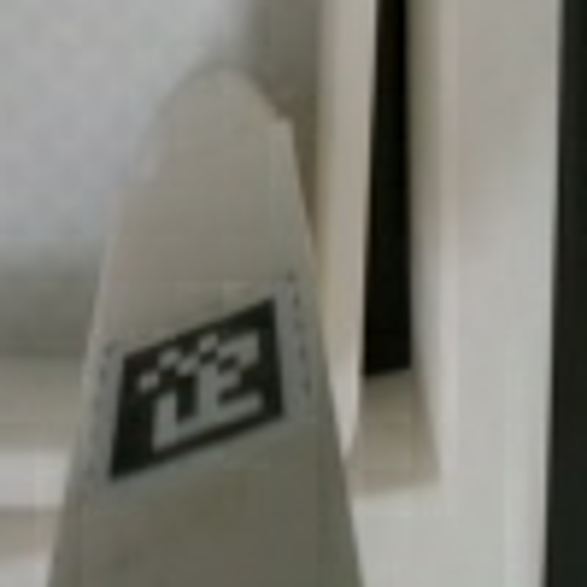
The distance between the lens and the spot at (x=484, y=79) is 15.9 cm.
From the viewpoint of this photo, the spot at (x=407, y=325) is 19.4 cm away.
Along the camera's viewing axis, the spot at (x=155, y=67) is 18.2 cm out.
Of the spot at (x=120, y=478) and the spot at (x=390, y=302), the one in front from the camera's view is the spot at (x=120, y=478).
